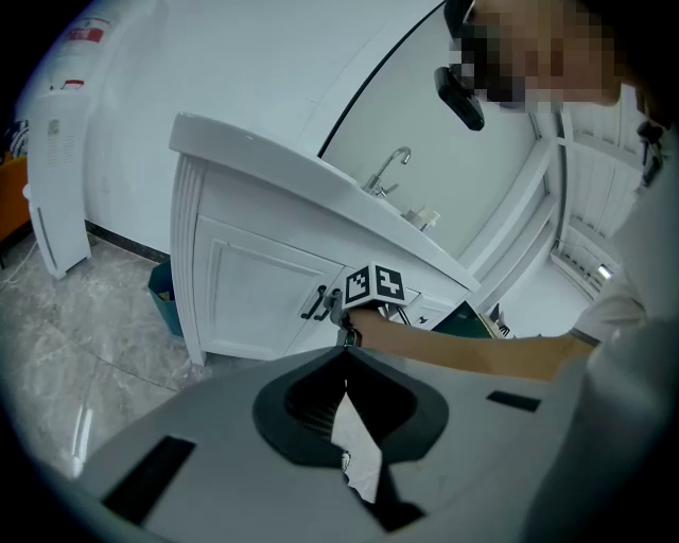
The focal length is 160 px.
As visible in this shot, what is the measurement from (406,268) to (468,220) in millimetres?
1291

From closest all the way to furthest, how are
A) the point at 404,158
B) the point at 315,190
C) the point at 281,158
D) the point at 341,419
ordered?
the point at 281,158
the point at 315,190
the point at 404,158
the point at 341,419

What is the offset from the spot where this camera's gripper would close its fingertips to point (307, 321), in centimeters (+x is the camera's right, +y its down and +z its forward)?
(-10.9, 9.2, 32.3)

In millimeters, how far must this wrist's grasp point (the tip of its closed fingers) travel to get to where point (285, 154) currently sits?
213

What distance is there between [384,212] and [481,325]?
88.4 centimetres

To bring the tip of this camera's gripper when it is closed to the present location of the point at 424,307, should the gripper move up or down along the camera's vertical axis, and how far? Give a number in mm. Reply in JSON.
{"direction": "down", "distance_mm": 77}

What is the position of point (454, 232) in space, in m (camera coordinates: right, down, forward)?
(0.969, -0.327, 1.212)

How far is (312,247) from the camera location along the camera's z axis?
29.0 centimetres

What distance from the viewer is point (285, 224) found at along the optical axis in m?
0.25

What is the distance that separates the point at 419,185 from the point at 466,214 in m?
0.61

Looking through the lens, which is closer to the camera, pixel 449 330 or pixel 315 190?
pixel 315 190

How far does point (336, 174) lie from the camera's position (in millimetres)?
194

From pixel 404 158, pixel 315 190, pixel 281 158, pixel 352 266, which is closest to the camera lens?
pixel 281 158

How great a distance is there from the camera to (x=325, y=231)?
27.4cm

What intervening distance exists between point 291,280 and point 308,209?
0.16 metres

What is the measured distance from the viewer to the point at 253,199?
0.691ft

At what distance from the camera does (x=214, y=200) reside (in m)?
0.19

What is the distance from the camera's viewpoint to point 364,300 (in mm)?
222

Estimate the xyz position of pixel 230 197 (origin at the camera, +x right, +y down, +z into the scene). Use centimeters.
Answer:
(-16.7, -10.8, 19.8)

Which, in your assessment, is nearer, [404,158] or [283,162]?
[283,162]

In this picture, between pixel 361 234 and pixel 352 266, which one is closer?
pixel 361 234

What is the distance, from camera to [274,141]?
0.15 meters

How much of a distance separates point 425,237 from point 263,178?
1.019 ft

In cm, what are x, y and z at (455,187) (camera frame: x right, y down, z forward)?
(80.8, -59.8, 93.6)

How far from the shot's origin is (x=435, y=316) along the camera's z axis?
0.61m

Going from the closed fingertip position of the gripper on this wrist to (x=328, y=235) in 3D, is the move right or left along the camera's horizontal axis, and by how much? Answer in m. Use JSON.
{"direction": "left", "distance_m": 0.034}

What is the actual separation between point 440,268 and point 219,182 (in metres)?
0.52
